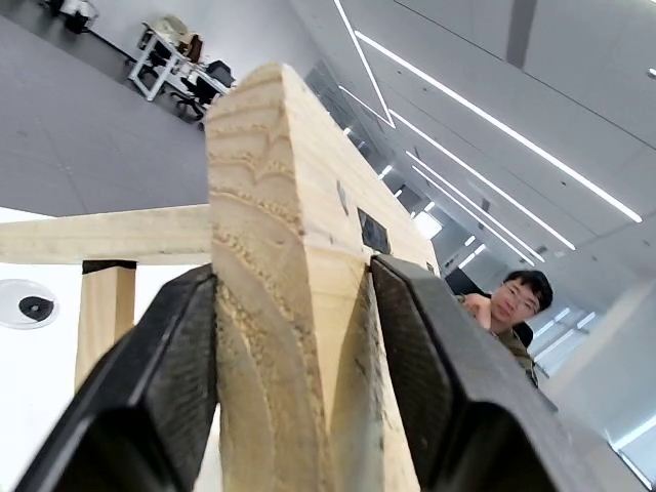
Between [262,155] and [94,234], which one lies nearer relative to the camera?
[262,155]

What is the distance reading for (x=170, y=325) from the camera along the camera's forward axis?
0.197 feet

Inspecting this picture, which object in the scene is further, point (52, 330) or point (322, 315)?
point (52, 330)

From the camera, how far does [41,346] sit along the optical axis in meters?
0.259

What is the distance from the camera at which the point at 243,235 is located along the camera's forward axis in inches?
3.10

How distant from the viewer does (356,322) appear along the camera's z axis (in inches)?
3.33

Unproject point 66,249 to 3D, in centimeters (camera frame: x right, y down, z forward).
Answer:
(-11.0, -0.3, 13.3)

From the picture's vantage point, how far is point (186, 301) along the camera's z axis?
65 millimetres

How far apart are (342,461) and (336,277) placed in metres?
0.041

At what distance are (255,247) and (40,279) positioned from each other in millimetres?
346

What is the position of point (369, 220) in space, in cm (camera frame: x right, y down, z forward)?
(1.7, -1.4, 11.6)

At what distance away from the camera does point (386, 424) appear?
0.284ft

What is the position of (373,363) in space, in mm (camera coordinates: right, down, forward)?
(14, 30, 88)

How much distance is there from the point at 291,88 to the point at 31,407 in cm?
29.0

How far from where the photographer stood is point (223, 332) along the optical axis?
0.076 m

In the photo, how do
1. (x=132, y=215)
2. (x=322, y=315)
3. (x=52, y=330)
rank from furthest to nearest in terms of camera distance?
(x=52, y=330)
(x=132, y=215)
(x=322, y=315)

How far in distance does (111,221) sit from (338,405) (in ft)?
0.374

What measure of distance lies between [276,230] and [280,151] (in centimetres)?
2.2

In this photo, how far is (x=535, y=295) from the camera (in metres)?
1.089

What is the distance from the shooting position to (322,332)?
6.8cm

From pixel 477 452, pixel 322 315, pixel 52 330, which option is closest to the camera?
pixel 477 452

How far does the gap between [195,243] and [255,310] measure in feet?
0.166

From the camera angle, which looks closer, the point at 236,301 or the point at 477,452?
the point at 477,452
